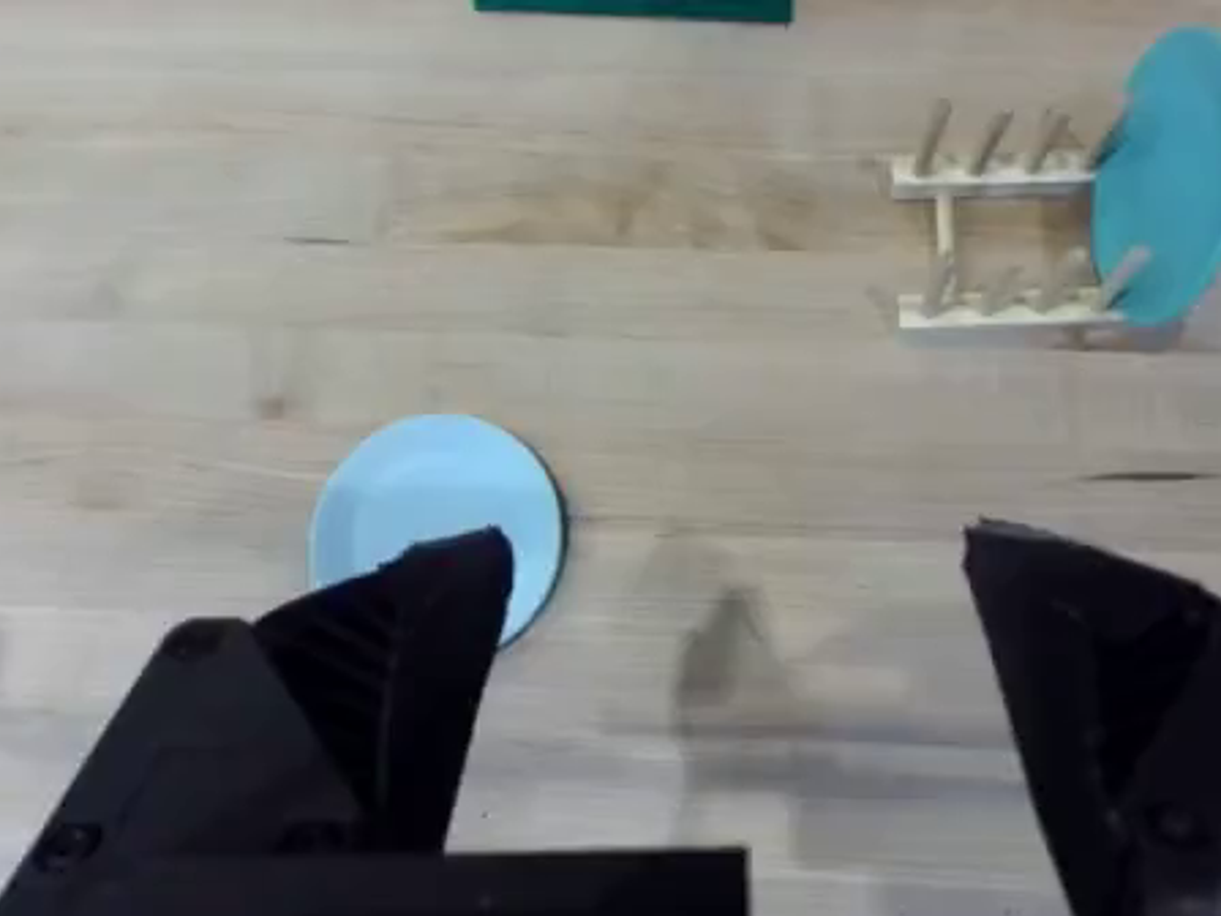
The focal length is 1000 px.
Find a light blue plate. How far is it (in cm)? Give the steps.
Pixel: (442, 478)
Edges: (329, 482), (563, 554)
Apparent size = √((563 - 329)² + (554 - 482)²) = 245 px
Physical size ≈ 11.4 cm
Distance = focal length × physical size / apparent size = 1000 × 11.4 / 245 = 46.5 cm
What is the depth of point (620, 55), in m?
0.49
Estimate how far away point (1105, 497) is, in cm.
44.3
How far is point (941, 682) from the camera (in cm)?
43.2
